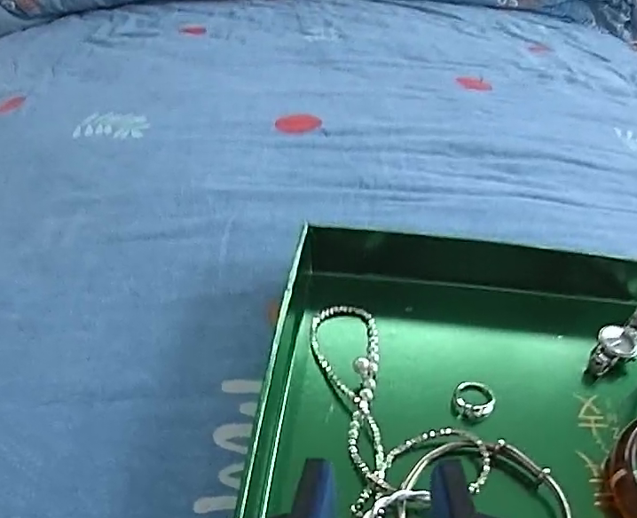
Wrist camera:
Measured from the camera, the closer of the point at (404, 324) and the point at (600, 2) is the point at (404, 324).
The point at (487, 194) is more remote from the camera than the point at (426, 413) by 16.1 centimetres.
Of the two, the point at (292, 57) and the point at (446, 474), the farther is the point at (292, 57).
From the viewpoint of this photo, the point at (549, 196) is 39.9 centimetres away.
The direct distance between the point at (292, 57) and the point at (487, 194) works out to 37.4 centimetres.
